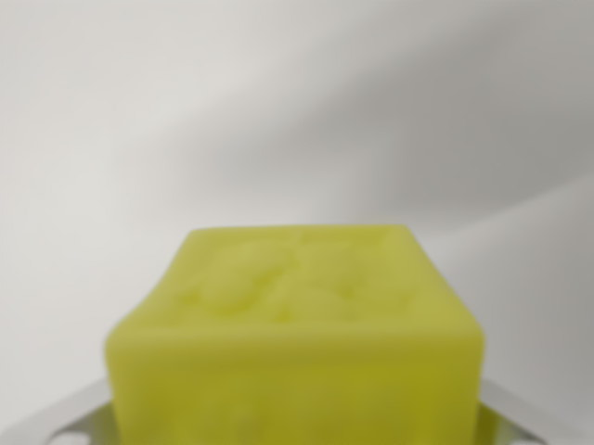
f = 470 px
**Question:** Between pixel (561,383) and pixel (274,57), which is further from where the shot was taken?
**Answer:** The farther one is pixel (561,383).

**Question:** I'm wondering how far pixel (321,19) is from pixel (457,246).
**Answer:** About 119 mm.

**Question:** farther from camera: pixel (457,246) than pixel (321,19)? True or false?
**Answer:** True.

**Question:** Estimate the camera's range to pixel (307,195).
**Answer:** 216 mm or so.

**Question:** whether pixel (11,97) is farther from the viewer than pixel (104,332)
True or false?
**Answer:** False.

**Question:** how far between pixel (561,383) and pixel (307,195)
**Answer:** About 167 mm, straight-line.

